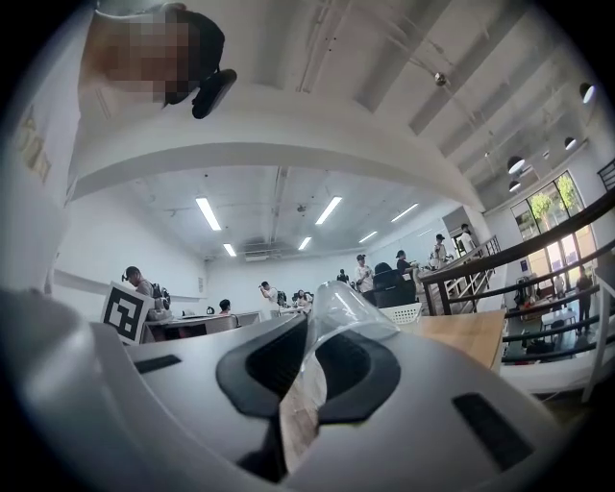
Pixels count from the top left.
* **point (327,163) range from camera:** 120 centimeters.
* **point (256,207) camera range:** 353 centimeters.
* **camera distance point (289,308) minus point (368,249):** -284 centimeters.
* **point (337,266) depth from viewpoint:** 641 centimeters.
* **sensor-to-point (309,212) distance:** 462 centimeters.
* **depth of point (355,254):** 681 centimeters.
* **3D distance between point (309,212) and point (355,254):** 342 centimeters.
